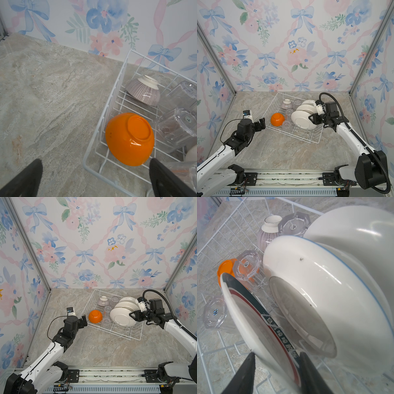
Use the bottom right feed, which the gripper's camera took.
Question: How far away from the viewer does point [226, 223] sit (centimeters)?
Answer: Around 48.5 centimetres.

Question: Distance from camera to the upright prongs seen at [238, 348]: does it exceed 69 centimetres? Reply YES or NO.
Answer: NO

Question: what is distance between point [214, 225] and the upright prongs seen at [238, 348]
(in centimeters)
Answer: 58.5 centimetres or so.

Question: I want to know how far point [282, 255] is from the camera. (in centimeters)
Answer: Somewhere near 12.2 centimetres.

